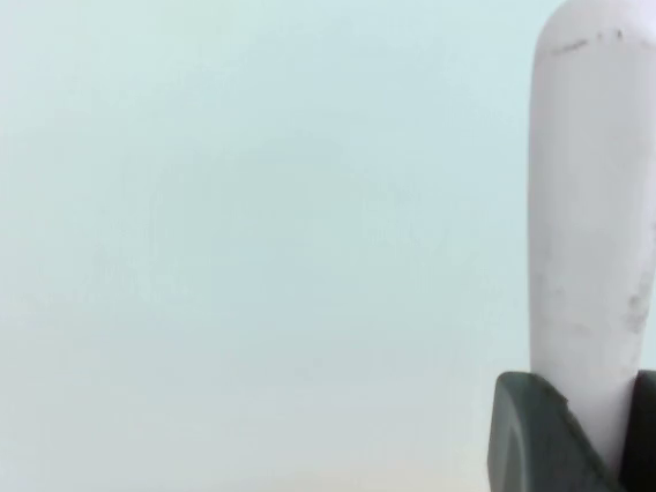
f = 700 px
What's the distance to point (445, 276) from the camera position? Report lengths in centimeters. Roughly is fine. 38
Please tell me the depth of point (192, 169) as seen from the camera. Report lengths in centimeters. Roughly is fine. 35
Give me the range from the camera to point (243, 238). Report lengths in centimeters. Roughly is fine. 36
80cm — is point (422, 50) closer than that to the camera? Yes
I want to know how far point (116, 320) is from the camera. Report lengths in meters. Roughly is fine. 0.37
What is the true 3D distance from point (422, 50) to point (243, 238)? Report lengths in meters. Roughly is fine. 0.13
